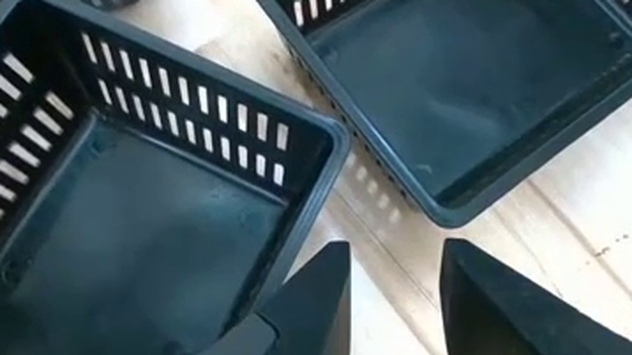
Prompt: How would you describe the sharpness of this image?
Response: Somewhat soft and slightly blurry

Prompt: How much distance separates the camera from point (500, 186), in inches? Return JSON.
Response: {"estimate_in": 6.6}

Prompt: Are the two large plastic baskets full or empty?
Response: Both baskets look empty.

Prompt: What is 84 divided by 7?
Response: 84 divided by 7 is 12.

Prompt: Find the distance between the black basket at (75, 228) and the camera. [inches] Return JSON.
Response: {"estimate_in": 8.5}

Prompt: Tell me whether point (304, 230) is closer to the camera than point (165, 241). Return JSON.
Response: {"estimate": true}

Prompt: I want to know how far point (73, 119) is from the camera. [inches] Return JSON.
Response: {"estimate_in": 8.8}

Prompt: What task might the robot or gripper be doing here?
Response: Possibly handling or sorting into baskets

